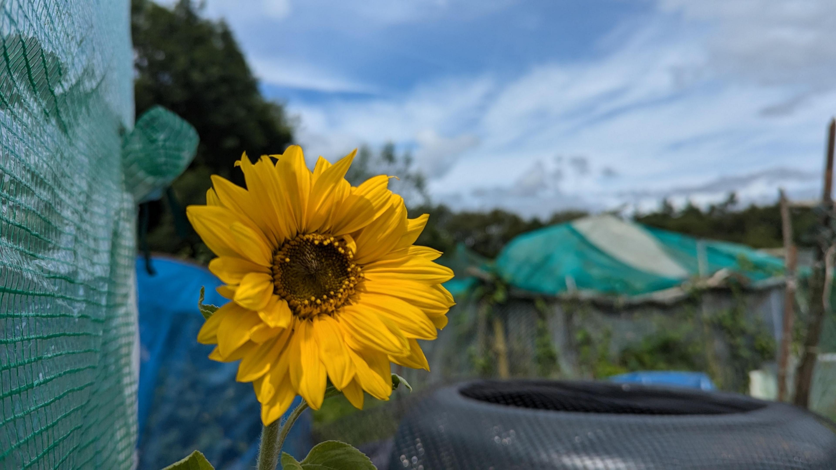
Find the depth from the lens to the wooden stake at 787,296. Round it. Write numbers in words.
Three hundred fifty centimetres

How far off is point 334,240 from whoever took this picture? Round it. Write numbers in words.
One hundred five centimetres

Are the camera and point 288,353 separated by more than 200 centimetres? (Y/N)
N

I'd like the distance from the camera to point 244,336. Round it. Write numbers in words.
Ninety-seven centimetres

